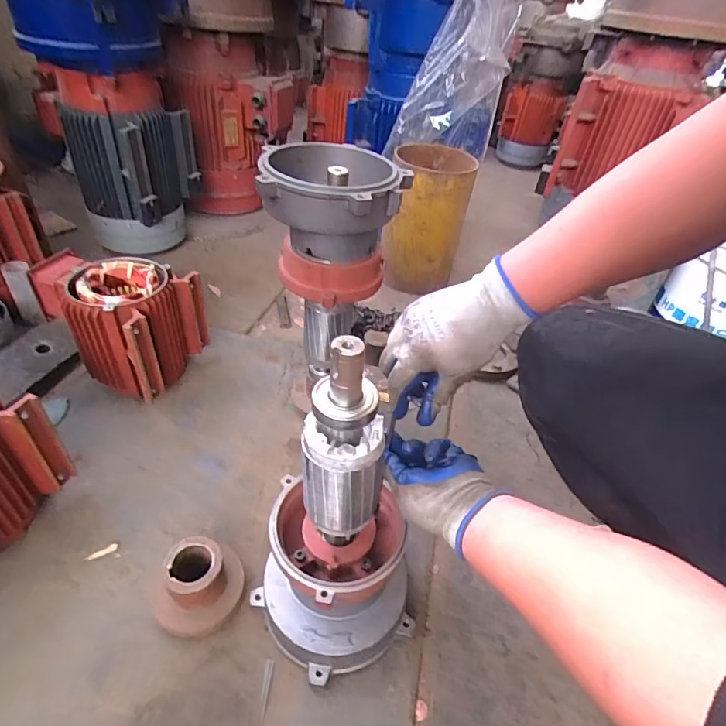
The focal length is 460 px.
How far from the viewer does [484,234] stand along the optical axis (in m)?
1.704

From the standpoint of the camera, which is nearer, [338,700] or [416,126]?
[338,700]

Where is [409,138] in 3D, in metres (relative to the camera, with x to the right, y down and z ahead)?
(0.130, -0.624, 1.270)

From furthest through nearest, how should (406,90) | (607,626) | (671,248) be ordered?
(406,90)
(671,248)
(607,626)

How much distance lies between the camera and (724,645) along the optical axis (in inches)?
9.25

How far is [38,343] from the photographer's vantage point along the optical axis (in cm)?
93.2

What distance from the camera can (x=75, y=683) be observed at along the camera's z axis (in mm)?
548

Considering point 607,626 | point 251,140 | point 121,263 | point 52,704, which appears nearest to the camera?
point 607,626

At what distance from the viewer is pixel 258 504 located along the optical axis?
0.742m

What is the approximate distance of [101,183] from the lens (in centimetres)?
115.0

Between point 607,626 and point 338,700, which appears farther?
point 338,700

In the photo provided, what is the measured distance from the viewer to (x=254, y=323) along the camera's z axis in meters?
1.123

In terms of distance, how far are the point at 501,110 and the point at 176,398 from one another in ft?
6.402

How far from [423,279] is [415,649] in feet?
2.993

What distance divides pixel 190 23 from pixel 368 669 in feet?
4.830

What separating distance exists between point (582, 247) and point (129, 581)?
691mm

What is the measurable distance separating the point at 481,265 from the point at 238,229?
873 millimetres

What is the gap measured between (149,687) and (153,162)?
113.4 cm

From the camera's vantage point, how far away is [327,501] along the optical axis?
450mm

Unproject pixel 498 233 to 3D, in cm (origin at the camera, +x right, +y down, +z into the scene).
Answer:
(51.5, -49.4, 174.5)

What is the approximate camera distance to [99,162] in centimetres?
111.9

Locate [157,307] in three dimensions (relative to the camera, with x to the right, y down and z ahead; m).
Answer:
(-0.360, -0.097, 0.801)

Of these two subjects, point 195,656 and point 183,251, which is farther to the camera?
point 183,251
